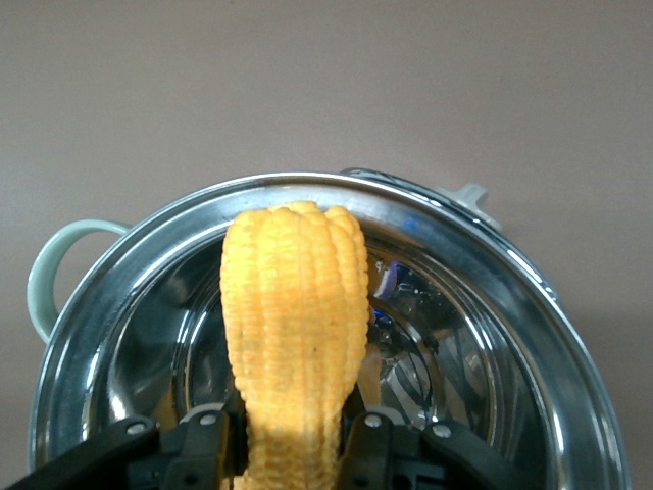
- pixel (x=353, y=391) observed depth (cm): 13.2
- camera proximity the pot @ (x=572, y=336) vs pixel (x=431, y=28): pot @ (x=572, y=336)
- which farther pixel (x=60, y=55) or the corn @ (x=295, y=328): pixel (x=60, y=55)
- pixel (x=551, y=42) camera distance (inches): 10.4
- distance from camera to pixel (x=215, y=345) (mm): 228
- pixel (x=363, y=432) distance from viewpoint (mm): 109
